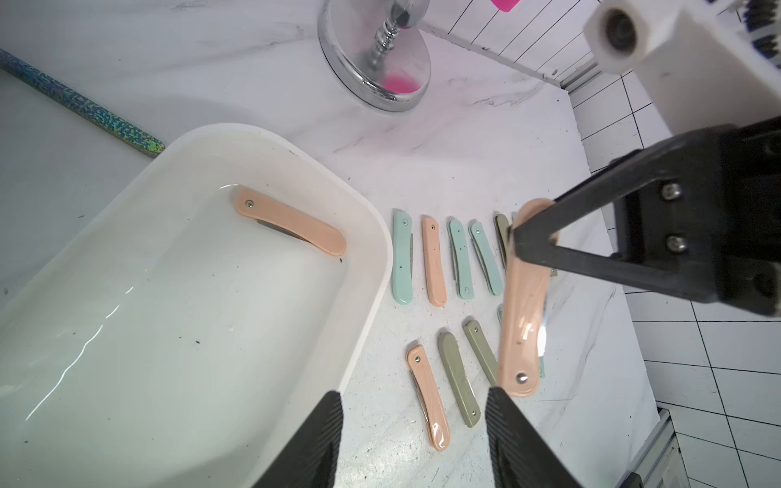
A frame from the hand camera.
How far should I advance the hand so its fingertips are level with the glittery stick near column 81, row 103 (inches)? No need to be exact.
About 6 inches.
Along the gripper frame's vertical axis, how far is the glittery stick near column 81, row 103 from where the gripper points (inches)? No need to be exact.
3 inches up.
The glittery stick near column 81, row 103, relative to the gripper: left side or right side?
Left.
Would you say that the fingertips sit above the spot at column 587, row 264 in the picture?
No.
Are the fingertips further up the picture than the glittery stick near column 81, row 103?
No.
